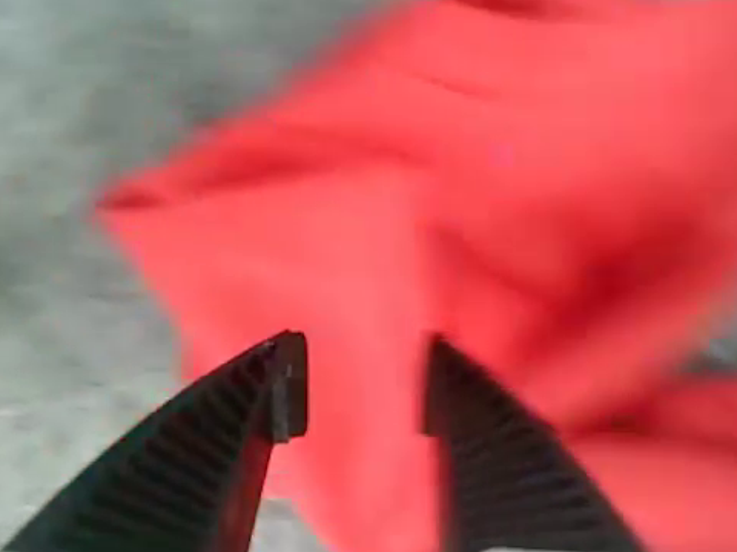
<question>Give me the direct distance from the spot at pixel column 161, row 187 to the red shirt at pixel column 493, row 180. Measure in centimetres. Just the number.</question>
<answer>8.2</answer>
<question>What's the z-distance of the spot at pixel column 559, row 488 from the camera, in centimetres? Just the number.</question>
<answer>9.3</answer>
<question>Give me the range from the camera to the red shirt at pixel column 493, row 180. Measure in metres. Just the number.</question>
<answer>0.172</answer>
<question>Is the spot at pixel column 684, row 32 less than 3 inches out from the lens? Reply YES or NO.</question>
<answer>NO</answer>
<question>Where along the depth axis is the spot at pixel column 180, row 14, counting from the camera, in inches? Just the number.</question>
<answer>6.3</answer>
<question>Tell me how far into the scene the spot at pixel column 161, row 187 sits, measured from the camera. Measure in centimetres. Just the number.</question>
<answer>16.7</answer>
